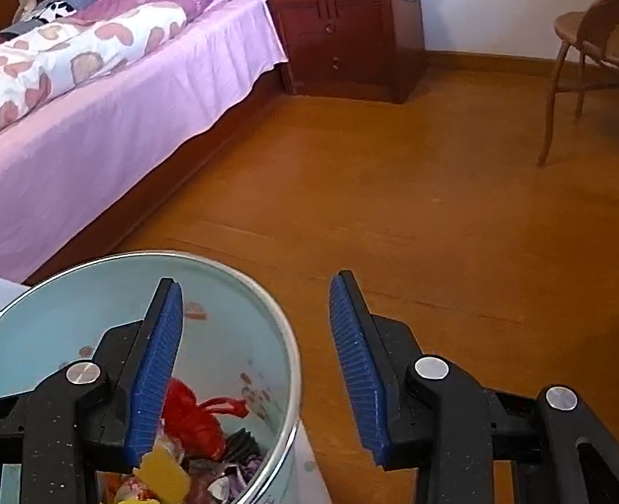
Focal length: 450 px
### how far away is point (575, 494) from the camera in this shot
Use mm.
54 millimeters.

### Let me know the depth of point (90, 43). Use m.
1.099 meters.

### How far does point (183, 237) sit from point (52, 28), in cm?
106.8 centimeters.

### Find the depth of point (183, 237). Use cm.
127.1 centimeters.

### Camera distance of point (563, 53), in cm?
100.5 centimeters.

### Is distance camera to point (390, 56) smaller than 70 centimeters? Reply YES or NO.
NO.

